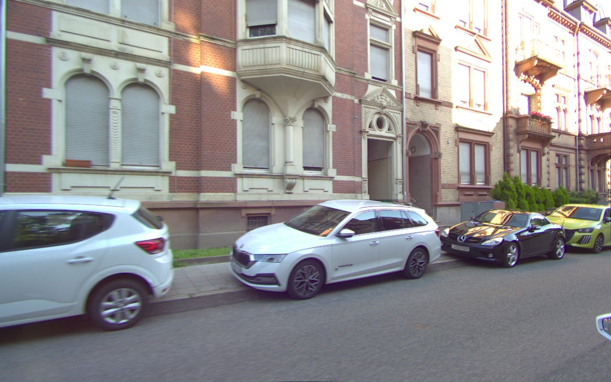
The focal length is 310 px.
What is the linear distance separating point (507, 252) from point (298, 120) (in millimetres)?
7049

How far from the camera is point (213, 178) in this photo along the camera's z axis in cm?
915

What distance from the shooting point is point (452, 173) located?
49.9 feet

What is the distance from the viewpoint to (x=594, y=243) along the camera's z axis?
10.0m

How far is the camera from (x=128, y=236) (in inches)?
152

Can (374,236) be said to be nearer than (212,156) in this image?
Yes

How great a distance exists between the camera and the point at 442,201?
48.1 feet

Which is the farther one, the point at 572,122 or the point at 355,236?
the point at 572,122

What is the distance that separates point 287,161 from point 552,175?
19.8 metres

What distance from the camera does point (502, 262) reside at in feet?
25.0

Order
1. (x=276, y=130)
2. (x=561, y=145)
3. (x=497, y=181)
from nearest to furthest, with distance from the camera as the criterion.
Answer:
(x=276, y=130) < (x=497, y=181) < (x=561, y=145)

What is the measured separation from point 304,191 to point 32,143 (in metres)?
7.20

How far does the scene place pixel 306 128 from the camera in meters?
11.0

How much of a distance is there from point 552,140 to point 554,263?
17297 mm

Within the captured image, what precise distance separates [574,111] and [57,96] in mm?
28895

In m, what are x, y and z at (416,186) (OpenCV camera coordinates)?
(5.33, -0.33, 15.43)

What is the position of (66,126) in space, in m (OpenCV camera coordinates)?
(-6.00, -1.60, 7.80)

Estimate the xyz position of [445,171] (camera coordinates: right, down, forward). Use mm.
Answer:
(6552, -982, 14900)

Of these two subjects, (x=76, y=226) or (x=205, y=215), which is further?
(x=205, y=215)

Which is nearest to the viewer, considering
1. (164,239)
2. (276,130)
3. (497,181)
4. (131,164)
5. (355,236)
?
(164,239)

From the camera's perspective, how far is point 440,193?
1473 centimetres

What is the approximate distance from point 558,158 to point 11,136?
89.8 feet

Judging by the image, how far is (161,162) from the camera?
8.70m
